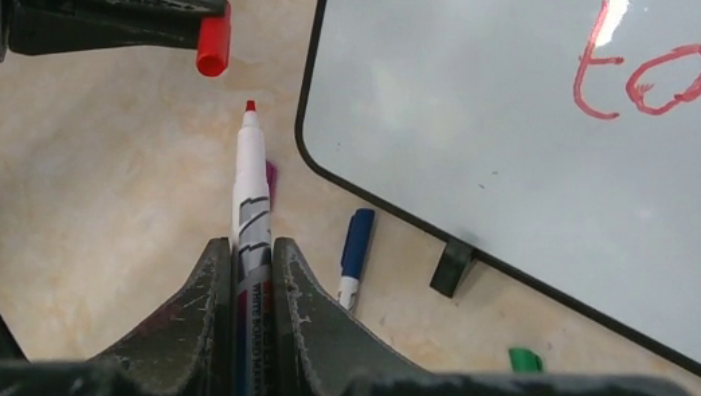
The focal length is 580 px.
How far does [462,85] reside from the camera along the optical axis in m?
0.284

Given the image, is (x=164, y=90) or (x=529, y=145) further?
(x=164, y=90)

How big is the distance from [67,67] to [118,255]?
189mm

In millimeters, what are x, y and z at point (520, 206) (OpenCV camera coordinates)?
(79, 3, 288)

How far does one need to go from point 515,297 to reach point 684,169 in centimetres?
10.7

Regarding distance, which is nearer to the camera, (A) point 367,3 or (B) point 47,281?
(A) point 367,3

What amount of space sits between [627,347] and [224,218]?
0.768 ft

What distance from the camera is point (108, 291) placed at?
1.219ft

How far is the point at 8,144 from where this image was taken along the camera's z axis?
0.444m

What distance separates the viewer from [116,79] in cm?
44.3

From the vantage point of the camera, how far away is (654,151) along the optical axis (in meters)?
0.250

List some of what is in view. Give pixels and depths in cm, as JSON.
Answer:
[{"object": "red cap", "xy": [212, 46], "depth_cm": 21.2}, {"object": "red marker", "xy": [251, 183], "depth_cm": 15.2}]

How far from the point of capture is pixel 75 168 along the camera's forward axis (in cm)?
41.8

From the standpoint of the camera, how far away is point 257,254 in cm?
12.5

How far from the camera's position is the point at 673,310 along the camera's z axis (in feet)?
0.874

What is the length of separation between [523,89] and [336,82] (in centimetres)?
10.1

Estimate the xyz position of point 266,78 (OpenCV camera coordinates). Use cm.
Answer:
(-6.1, -8.6, 41.0)
